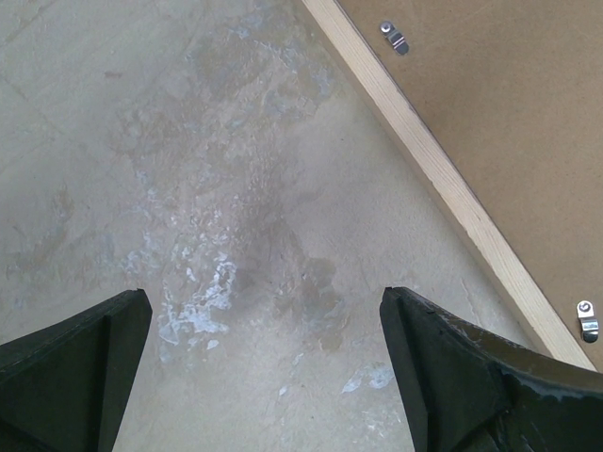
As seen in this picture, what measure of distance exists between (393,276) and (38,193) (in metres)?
0.24

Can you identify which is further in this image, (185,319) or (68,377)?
(185,319)

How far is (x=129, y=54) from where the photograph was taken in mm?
257

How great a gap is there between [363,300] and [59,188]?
0.688 feet

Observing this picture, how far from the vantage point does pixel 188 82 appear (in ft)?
0.83

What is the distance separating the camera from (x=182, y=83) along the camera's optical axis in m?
0.25

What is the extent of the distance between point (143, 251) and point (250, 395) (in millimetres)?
113

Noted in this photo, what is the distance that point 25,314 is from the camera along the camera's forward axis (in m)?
0.26

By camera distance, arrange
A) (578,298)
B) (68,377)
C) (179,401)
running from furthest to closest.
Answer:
(179,401)
(578,298)
(68,377)

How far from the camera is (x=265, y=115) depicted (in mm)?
249

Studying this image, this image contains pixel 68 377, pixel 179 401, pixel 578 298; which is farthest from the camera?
pixel 179 401

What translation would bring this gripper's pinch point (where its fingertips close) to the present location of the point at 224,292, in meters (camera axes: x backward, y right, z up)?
(-0.104, -0.035, -0.015)

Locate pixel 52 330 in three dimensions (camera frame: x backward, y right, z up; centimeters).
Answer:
(-9.7, -6.2, -2.6)

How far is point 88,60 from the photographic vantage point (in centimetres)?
25.9

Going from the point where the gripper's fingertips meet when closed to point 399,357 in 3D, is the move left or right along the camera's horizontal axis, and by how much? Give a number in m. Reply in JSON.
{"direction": "right", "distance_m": 0.046}

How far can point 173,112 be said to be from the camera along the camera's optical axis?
0.835 feet

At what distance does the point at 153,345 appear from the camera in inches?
10.06

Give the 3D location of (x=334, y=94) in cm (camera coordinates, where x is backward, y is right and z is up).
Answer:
(-24.6, 2.0, 7.9)

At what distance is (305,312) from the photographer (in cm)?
24.7

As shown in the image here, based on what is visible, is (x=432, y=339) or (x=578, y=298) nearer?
(x=432, y=339)

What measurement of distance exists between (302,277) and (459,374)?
0.526 feet

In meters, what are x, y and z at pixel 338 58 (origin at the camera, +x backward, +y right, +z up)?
(-0.243, 0.022, 0.100)

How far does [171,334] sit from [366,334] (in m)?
0.12

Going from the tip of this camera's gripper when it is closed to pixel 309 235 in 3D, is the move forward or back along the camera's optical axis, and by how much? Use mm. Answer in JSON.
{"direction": "forward", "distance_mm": 100}

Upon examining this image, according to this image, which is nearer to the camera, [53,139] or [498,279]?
[498,279]

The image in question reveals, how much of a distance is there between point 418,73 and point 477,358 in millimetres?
192

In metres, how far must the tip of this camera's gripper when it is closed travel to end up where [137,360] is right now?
0.05
